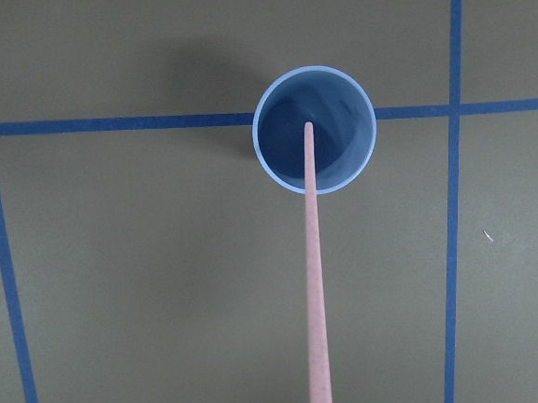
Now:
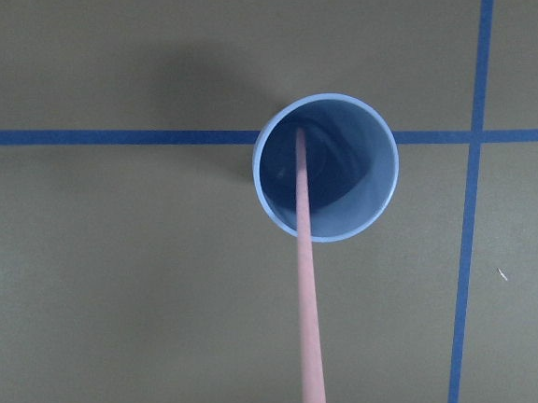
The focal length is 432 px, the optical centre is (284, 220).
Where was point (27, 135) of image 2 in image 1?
[55, 125]
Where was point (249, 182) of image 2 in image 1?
[253, 158]
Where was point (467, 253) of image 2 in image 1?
[453, 217]
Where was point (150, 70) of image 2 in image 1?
[160, 63]
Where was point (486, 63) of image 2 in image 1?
[459, 43]
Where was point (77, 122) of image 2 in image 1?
[98, 111]
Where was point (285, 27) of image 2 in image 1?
[276, 19]
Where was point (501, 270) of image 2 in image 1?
[486, 232]
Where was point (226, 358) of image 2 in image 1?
[238, 322]
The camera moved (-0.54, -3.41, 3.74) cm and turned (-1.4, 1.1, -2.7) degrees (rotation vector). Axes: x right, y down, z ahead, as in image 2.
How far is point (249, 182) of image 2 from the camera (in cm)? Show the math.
Same point in image 1: (253, 158)
Lens distortion: small
Without the rotation = (253, 158) rotated by (1.4, -1.1, 2.7) degrees = (248, 145)
Disparity in y = 145 - 182 = -37 px
Pixels from centre = 145 - 220 = -75 px
Depth = (focal length * move down - pixels from centre * move ahead) / disparity = (432 * (-3.41) - (-75) * 3.74) / (-37) = (-1473.12 - (-280.5)) / (-37) = -1192.62 / (-37) = 32.2 cm
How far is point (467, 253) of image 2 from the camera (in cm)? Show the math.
Same point in image 1: (453, 217)
Lens distortion: small
Without the rotation = (453, 217) rotated by (1.4, -1.1, 2.7) degrees = (444, 214)
Disparity in y = 214 - 253 = -39 px
Pixels from centre = 214 - 220 = -6 px
Depth = (focal length * move down - pixels from centre * move ahead) / disparity = (432 * (-3.41) - (-6) * 3.74) / (-39) = (-1473.12 - (-22.44)) / (-39) = -1450.68 / (-39) = 37.2 cm
